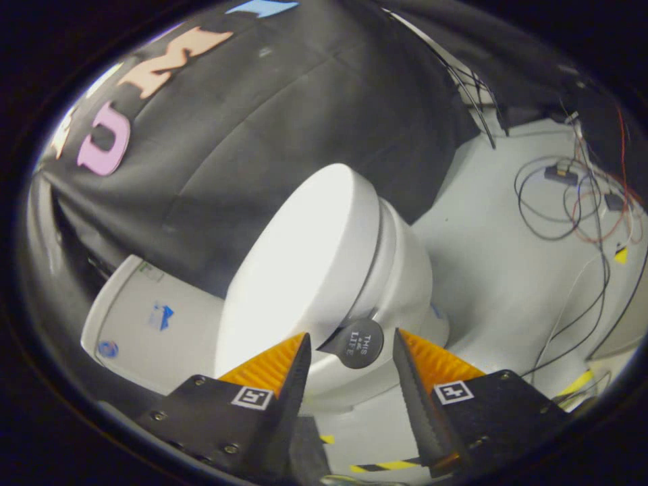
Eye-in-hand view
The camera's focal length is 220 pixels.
Is point (411, 361) more remote from the camera than the floor seen at (495, 270)?
[A] No [B] Yes
Answer: [A] No
So which is further, point (447, 169) or point (285, 99)?
[A] point (285, 99) [B] point (447, 169)
Answer: [B] point (447, 169)
how far away is point (201, 341) from the camera in this shot
[A] 17.7 cm [B] 38.8 cm
Answer: [B] 38.8 cm
How far is point (414, 154) from me, looking through this camera?
[A] 34.6 cm [B] 66.8 cm
Answer: [B] 66.8 cm
which one closer to camera, point (397, 196) or point (256, 159)?
[A] point (256, 159) [B] point (397, 196)
Answer: [A] point (256, 159)
Estimate the real-world distance between the floor seen at (495, 270) and point (414, 154).
[A] 107.6 cm [B] 51.0 cm [C] 226.8 cm
Answer: [B] 51.0 cm
dist point (256, 159) to point (285, 99)?
[A] 12.0 cm [B] 22.8 cm [C] 6.3 cm [D] 43.5 cm
Answer: [B] 22.8 cm
